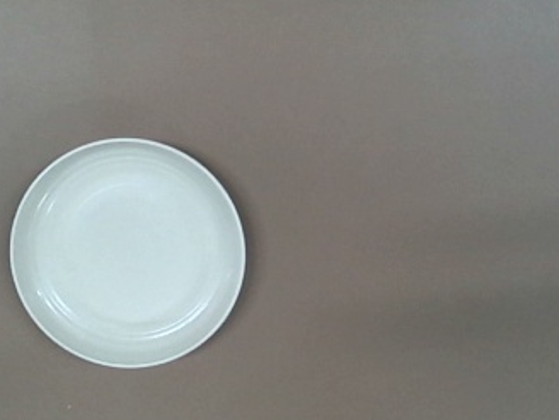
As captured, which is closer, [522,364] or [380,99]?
[380,99]

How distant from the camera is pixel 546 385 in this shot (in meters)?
0.621

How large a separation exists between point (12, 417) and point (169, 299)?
188mm

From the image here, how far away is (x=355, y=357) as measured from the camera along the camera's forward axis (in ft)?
1.982

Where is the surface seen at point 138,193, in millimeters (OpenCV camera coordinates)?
(-121, -14, 560)

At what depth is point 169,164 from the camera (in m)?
0.548

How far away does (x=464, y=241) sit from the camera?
59.4 cm

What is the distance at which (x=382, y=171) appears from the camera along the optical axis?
1.897ft

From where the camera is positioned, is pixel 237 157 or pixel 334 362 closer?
pixel 237 157

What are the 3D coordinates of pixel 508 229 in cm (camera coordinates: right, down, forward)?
(20.0, 1.7, 59.5)

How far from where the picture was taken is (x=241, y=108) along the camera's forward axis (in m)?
0.560

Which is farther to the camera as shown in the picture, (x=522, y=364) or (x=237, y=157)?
(x=522, y=364)

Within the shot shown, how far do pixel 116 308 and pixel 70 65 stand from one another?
21.3 cm

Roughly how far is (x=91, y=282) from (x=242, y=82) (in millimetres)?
218

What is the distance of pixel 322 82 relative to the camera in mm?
562

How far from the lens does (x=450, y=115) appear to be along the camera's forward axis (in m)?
0.574

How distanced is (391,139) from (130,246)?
243mm

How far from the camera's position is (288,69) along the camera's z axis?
55.7 centimetres

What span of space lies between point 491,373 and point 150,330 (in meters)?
0.311

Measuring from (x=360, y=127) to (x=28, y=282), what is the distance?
31.4 centimetres

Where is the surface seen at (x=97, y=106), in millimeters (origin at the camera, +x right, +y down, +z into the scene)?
(-155, -88, 550)
